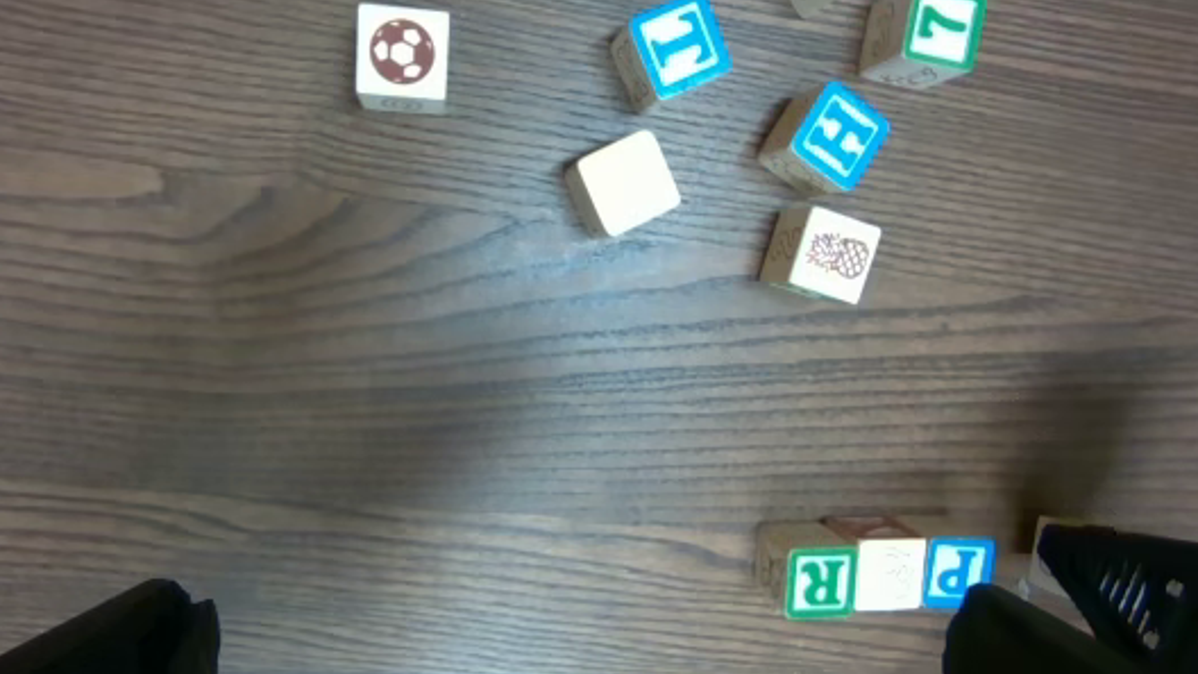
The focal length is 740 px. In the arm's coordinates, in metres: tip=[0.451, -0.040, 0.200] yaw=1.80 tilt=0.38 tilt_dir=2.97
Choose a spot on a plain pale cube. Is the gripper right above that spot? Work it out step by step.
Plain pale cube: at (620, 178)
Where the gripper would land: (473, 393)
Gap right in the image ≈ 0.051 m
Gap up in the image ≈ 0.083 m
Image right, in the arm's axes = (cos(yaw), sin(yaw)) = (cos(1.80), sin(1.80)) = (-0.227, 0.974)
Image up, in the arm's axes = (-sin(yaw), cos(yaw)) = (-0.974, -0.227)
Move = gap right × image right + gap up × image up = 0.051 × (-0.227, 0.974) + 0.083 × (-0.974, -0.227) = (-0.092, 0.031) m
New position = tip + move = (0.451, -0.040) + (-0.092, 0.031) = (0.359, -0.009) m
Length of the move = √((-0.092)² + 0.031²) = 0.097 m
Lined up (within 0.02 m)? 0.097 ≥ 0.02, so no
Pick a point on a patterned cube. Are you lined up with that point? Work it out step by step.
Patterned cube: at (670, 53)
Where the gripper would land: (473, 393)
Gap right in the image ≈ 0.068 m
Gap up in the image ≈ 0.126 m
Image right, in the arm's axes = (cos(yaw), sin(yaw)) = (cos(1.80), sin(1.80)) = (-0.227, 0.974)
Image up, in the arm's axes = (-sin(yaw), cos(yaw)) = (-0.974, -0.227)
Move = gap right × image right + gap up × image up = 0.068 × (-0.227, 0.974) + 0.126 × (-0.974, -0.227) = (-0.138, 0.038) m
New position = tip + move = (0.451, -0.040) + (-0.138, 0.038) = (0.313, -0.002) m
Length of the move = √((-0.138)² + 0.038²) = 0.143 m
Lined up (within 0.02 m)? 0.143 ≥ 0.02, so no
